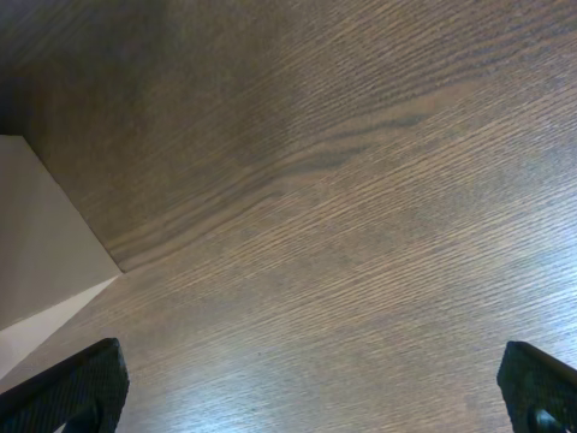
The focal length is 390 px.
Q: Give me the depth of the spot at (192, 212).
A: Around 283 millimetres
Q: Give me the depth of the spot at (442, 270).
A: Around 233 millimetres
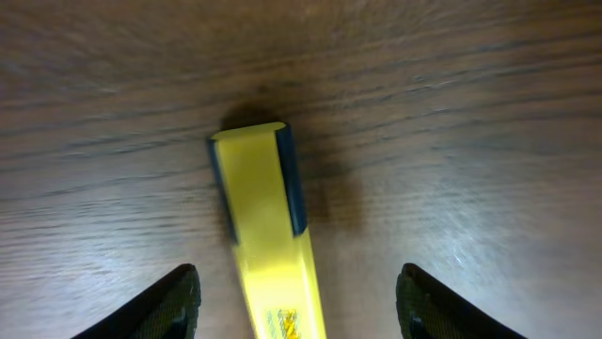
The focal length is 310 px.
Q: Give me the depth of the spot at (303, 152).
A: Around 97 millimetres
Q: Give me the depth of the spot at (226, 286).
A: Around 115 millimetres
